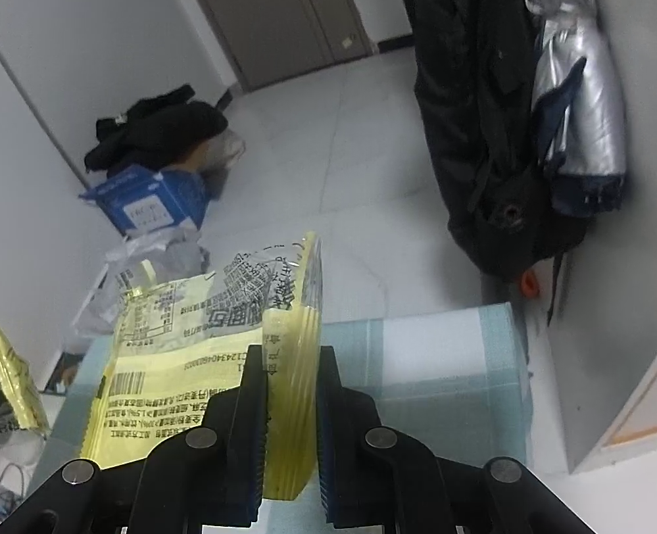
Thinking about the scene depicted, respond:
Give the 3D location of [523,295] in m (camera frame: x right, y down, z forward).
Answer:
(0.404, 0.061, 0.770)

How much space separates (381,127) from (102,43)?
1200 millimetres

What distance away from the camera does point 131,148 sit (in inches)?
43.56

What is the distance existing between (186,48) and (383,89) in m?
1.133

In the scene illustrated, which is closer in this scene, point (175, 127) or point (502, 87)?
point (502, 87)

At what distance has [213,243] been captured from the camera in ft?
4.181

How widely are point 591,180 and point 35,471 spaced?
583 millimetres

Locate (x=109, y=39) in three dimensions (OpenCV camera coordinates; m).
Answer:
(-0.909, -0.966, 1.339)

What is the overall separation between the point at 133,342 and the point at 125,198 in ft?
4.050

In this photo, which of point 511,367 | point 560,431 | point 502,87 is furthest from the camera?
point 560,431

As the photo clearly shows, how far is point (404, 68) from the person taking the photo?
179.5cm

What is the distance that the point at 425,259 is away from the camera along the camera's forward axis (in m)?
0.935

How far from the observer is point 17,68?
904mm

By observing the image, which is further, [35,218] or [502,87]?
[35,218]

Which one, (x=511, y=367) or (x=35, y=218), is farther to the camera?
(x=35, y=218)

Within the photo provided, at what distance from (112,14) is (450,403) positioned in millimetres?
1923

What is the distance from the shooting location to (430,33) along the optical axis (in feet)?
0.952

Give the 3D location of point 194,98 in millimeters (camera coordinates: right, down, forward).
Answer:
(-705, -908, 1965)

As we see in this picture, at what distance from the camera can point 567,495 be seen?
1.595ft

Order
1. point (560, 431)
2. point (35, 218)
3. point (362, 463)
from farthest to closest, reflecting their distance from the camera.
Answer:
1. point (35, 218)
2. point (560, 431)
3. point (362, 463)

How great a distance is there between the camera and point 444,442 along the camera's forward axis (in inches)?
9.35

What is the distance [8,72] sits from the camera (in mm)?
872

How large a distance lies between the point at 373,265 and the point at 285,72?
5.835 feet
